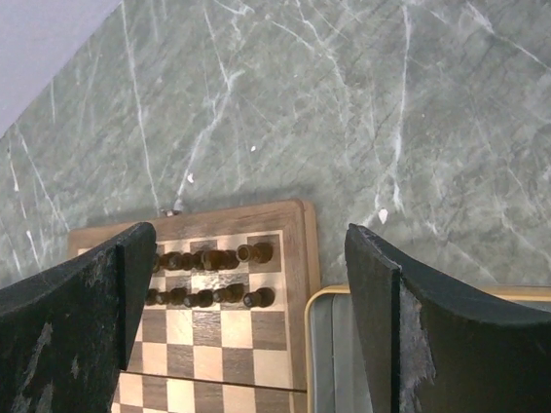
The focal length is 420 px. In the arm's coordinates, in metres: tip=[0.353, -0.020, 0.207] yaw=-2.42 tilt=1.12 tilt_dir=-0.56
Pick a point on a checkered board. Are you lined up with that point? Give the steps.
Checkered board: at (150, 396)
Spot straight below the gripper: (390, 246)
Offset right in the image: about -0.217 m
Offset up in the image: about -0.135 m
Image right, in the arm's axes = (cos(yaw), sin(yaw)) = (cos(-2.42), sin(-2.42)) = (-0.751, -0.661)
Image up, in the arm's axes = (-sin(yaw), cos(yaw)) = (0.661, -0.751)
Move = offset right * image right + offset up * image up = -0.217 * (-0.751, -0.661) + (-0.135) * (0.661, -0.751) = (0.074, 0.245) m
Goal = tip + move = (0.353, -0.020) + (0.074, 0.245) = (0.427, 0.225) m
Length of the move = sqrt(0.074^2 + 0.245^2) = 0.256 m
Lined up (within 0.02 m)? 0.256 >= 0.02, so no
